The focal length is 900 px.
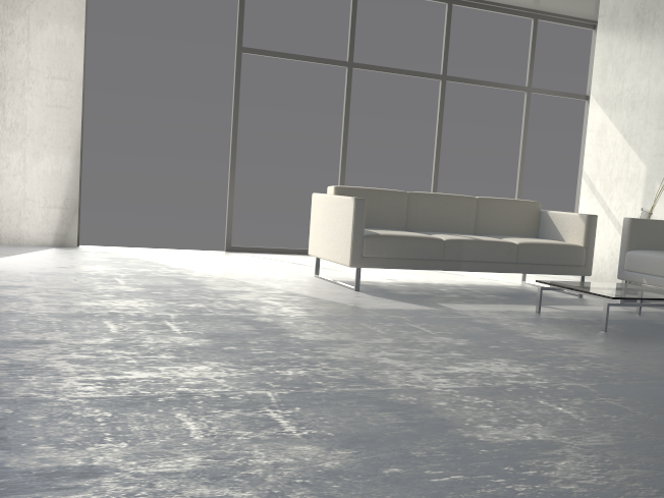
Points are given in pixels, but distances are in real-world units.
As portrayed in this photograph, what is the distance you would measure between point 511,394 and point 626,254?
3.51 metres

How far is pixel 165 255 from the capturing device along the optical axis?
288 inches

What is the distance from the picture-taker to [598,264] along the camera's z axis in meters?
7.79

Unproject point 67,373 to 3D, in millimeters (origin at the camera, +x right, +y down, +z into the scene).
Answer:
(-844, 400, 2943)

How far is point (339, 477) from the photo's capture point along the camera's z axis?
2.06 m

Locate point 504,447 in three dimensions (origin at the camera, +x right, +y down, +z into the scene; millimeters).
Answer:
(463, 533, 2377)

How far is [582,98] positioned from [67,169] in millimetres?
5082

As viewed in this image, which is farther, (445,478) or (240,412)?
(240,412)

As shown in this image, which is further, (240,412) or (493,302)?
(493,302)

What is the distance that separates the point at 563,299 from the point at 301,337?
278 cm

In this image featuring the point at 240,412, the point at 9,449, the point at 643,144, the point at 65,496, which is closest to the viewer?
the point at 65,496

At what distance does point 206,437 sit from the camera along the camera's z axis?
232 centimetres

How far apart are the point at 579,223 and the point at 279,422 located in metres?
4.40

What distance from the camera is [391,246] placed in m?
5.77

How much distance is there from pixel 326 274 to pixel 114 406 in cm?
416

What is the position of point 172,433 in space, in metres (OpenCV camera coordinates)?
(-0.41, 0.47, 2.33)

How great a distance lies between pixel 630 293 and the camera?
16.1 ft

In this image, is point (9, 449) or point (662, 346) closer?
point (9, 449)

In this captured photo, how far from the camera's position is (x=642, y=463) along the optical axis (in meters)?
2.30

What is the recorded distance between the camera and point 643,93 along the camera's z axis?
290 inches

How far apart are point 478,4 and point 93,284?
16.8 feet

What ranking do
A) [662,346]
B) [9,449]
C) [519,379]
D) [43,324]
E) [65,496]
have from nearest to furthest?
[65,496] < [9,449] < [519,379] < [43,324] < [662,346]

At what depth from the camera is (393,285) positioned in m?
6.23
